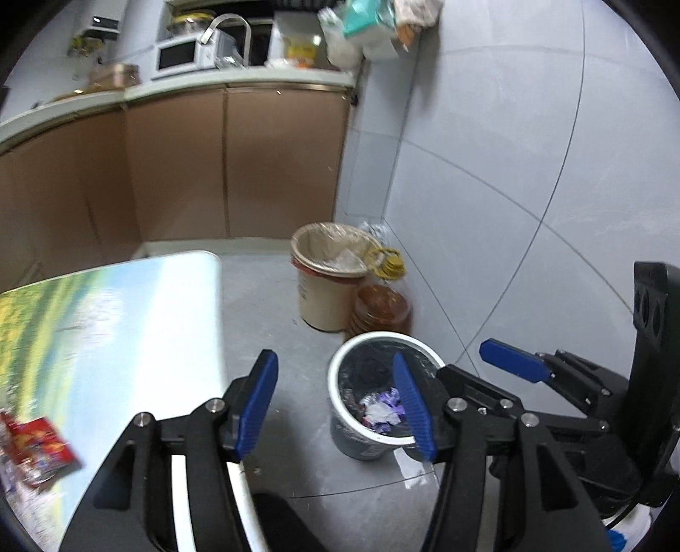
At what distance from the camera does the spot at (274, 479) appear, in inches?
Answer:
18.8 inches
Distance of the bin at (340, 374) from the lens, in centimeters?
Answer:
46.9 centimeters
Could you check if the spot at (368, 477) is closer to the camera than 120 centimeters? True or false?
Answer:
true
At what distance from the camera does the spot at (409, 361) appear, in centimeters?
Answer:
10.4 centimeters
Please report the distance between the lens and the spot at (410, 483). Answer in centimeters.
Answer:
50.0 centimeters
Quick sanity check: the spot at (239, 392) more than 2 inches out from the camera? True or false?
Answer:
true
